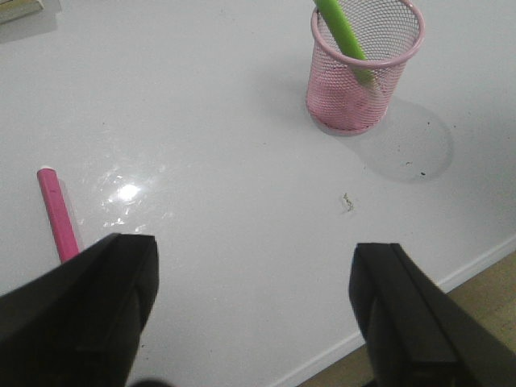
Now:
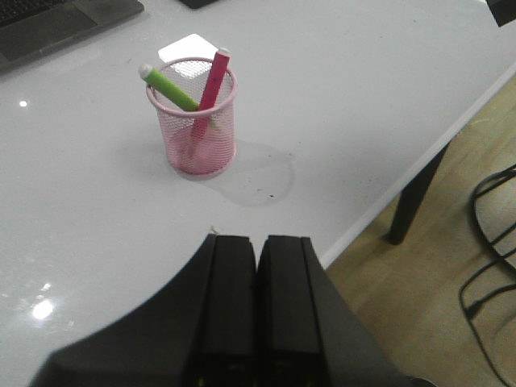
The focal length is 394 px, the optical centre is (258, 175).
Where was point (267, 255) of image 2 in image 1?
on the gripper
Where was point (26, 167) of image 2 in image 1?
[160, 83]
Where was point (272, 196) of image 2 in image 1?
[422, 173]
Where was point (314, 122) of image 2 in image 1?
[491, 89]
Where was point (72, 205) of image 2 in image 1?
[201, 135]
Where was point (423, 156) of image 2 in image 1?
out of view
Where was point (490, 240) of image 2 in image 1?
out of view
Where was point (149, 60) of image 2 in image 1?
out of view
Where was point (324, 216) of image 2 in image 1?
[484, 213]
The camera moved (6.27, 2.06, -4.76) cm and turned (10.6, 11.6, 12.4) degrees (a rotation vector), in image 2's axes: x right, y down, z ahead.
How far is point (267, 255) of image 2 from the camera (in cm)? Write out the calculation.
Same point in image 1: it moves with the camera, so can't triangulate
Depth by eye ≈ 10.5 cm
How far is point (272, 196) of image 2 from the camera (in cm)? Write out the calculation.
Same point in image 1: (422, 173)
Lens distortion: small
Corrected for the turn = (422, 173) rotated by (-10.6, -11.6, -12.4) degrees = (340, 219)
Shift in x = 340 - 272 = 68 px
Pixels from centre = 340 - 258 = 82 px
Depth = (focal length · move right - pixels from centre · move ahead) / shift = (394 · 6.27 - 82 · (-4.76)) / 68 = (2470.38 - (-390.32)) / 68 = 2860.7 / 68 = 42.1 cm
